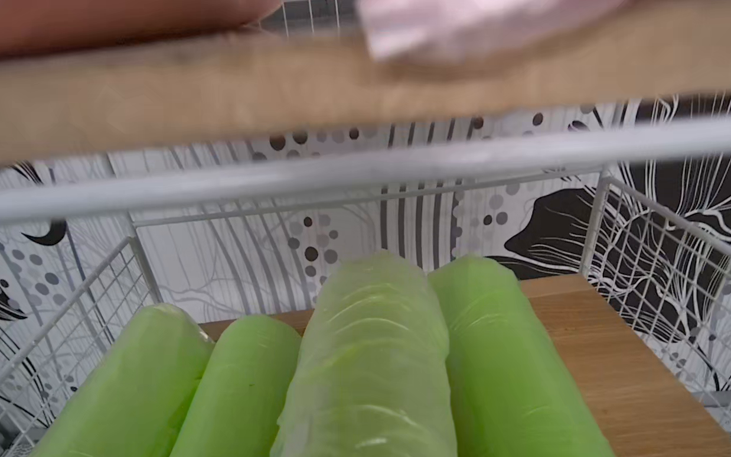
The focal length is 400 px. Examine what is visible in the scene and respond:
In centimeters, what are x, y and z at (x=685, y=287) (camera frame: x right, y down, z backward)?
(34.7, 6.1, -43.6)

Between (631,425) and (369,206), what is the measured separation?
273mm

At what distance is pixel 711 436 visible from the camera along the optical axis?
168mm

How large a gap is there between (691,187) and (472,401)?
14.66 inches

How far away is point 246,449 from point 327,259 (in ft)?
0.958

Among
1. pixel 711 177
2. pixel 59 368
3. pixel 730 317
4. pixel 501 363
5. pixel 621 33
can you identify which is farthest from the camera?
pixel 59 368

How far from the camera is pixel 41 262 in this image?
422 millimetres

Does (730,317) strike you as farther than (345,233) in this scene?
Yes

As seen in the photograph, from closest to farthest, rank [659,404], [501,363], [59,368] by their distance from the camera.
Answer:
1. [501,363]
2. [659,404]
3. [59,368]

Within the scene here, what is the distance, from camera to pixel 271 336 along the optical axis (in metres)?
0.187

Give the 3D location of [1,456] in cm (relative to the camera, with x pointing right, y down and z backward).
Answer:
(-46.0, 26.9, -47.0)

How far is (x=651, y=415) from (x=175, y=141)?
222mm

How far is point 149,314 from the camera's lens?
0.200 metres

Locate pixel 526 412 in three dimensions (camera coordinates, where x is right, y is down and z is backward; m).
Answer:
(0.057, 0.062, -0.138)

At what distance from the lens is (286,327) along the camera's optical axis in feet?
0.648

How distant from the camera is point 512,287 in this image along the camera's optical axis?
0.637 ft

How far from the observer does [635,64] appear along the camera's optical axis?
5.4cm

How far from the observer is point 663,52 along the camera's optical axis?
2.12 inches

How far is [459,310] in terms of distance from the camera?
189mm

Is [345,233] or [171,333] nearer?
[171,333]

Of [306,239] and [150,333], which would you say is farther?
[306,239]

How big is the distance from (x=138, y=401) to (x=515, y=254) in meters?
0.368

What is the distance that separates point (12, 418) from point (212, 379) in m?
0.561
